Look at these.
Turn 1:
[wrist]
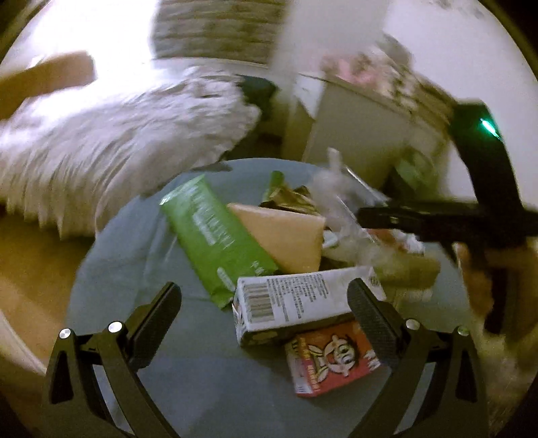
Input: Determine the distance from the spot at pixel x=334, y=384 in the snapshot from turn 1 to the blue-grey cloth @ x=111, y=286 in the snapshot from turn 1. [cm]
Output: 19.0
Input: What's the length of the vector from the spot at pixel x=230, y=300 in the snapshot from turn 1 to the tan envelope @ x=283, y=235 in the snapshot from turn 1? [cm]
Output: 7.3
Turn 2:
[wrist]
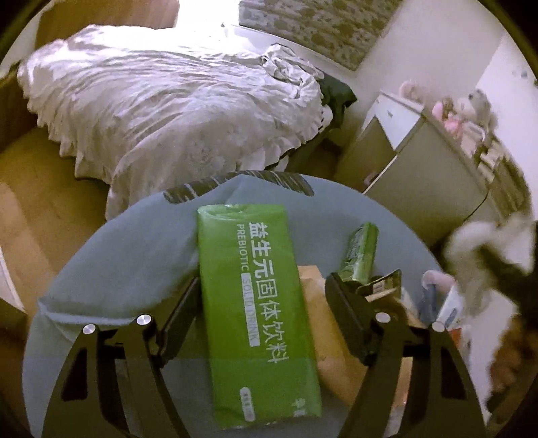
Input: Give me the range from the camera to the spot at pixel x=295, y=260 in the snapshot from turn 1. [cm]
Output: 17.8
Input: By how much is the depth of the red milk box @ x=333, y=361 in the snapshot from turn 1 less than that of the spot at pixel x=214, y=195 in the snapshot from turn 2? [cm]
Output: 4.3
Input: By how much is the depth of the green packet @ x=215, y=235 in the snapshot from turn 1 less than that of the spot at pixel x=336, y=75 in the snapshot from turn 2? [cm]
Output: 111.1
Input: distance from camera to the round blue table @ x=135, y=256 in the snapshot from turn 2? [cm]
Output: 10.6
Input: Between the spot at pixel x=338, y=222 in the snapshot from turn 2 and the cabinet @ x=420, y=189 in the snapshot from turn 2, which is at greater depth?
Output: cabinet @ x=420, y=189 in the snapshot from turn 2
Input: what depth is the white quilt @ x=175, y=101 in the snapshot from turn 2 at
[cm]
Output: 35.0
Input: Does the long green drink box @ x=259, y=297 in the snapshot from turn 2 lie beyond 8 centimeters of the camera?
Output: yes
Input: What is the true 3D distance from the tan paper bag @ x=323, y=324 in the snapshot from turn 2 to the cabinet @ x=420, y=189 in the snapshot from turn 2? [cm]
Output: 67.9
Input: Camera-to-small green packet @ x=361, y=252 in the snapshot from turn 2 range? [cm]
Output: 16.8
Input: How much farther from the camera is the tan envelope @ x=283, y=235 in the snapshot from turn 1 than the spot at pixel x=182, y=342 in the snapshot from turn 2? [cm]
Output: 11.0
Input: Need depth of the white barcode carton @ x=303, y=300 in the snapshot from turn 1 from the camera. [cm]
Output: 13.2
